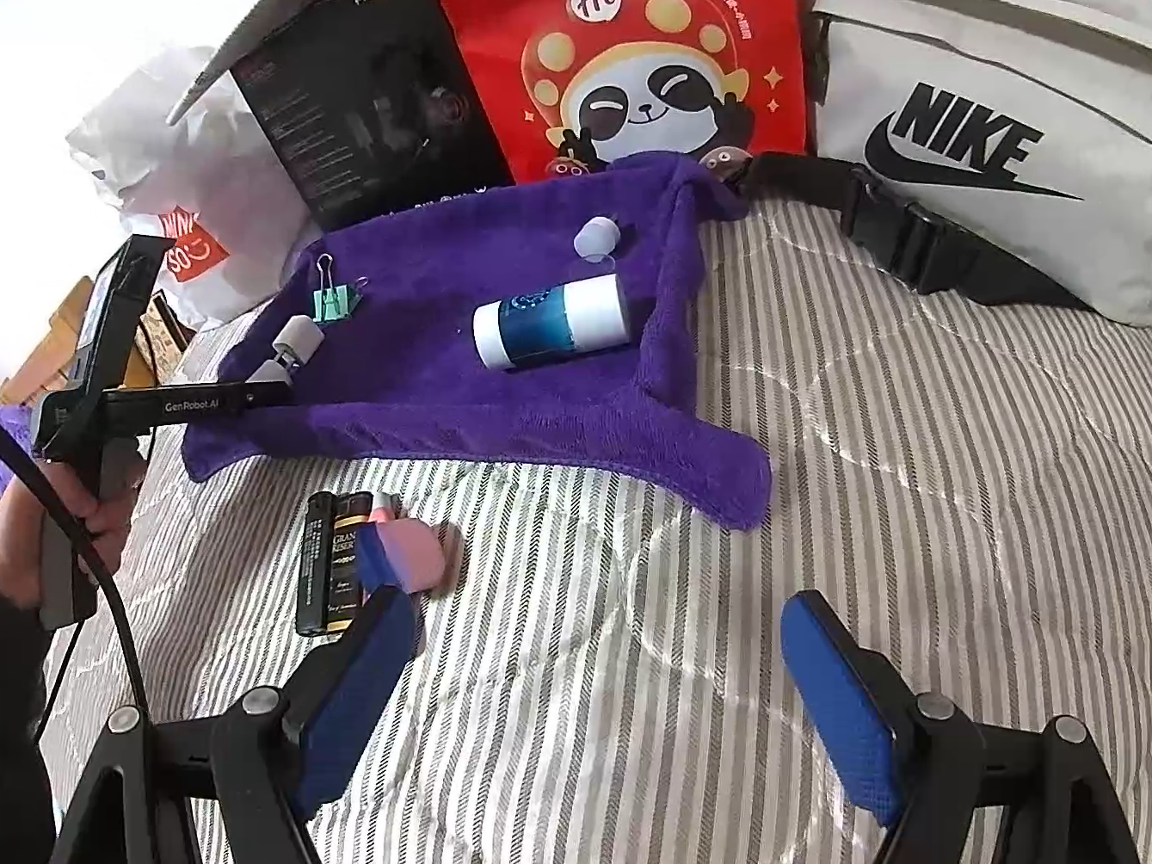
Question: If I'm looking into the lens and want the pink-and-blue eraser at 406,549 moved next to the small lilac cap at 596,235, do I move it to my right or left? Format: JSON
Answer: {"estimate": "left"}

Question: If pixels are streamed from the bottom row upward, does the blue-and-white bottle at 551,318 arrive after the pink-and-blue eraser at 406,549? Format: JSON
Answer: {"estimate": "yes"}

